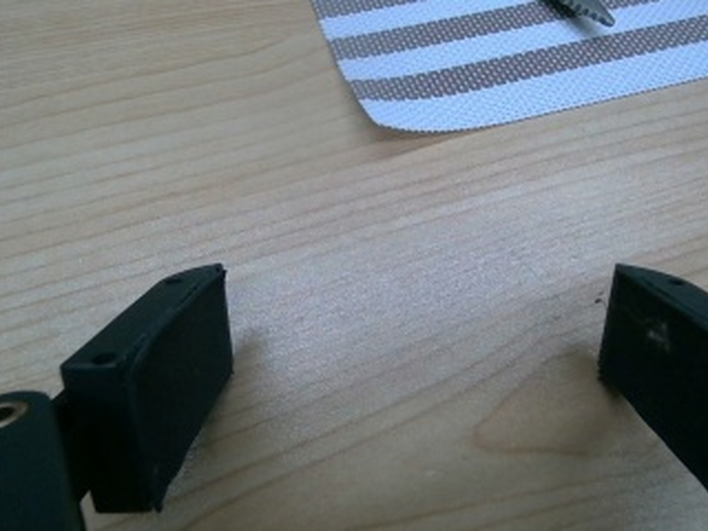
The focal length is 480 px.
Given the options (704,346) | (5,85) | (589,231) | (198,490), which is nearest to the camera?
(704,346)

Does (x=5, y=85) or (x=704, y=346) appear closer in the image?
(x=704, y=346)

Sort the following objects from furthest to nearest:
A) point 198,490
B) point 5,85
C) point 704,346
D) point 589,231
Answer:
point 5,85 → point 589,231 → point 198,490 → point 704,346

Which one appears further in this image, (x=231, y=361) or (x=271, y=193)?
(x=271, y=193)

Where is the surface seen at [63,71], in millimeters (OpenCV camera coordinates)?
(-89, -59, 149)

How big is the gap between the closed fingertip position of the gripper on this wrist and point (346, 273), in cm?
1.6

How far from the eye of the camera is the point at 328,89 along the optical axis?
143 millimetres

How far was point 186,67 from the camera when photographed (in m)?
0.148

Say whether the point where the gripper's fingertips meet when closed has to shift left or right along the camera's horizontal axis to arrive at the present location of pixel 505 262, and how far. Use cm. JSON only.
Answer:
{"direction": "right", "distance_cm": 2.3}

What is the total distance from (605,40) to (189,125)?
0.131 meters

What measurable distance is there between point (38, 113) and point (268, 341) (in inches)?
3.94

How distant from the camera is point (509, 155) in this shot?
5.08 inches

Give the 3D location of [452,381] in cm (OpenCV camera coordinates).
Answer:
(2.1, 2.5, 10.1)

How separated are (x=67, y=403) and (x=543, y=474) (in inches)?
3.25

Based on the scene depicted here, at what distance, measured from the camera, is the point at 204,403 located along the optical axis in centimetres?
8.0

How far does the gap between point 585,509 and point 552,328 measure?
3.6 centimetres

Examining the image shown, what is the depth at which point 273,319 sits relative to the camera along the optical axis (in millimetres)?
109

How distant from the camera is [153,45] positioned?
6.06 inches

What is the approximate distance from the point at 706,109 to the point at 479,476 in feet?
0.410

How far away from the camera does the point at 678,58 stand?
14.5 cm

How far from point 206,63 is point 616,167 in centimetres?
12.3

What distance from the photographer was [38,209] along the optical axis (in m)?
0.125

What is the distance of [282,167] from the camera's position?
5.09 inches

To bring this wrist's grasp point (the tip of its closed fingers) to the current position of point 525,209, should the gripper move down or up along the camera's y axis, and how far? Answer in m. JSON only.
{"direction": "up", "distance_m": 0.022}

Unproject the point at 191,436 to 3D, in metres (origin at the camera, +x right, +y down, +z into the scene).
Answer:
(-0.026, 0.027, 0.076)

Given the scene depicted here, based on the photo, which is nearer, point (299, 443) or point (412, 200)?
point (299, 443)

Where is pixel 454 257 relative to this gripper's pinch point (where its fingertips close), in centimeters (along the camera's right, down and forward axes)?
(1.1, -1.0, 0.2)
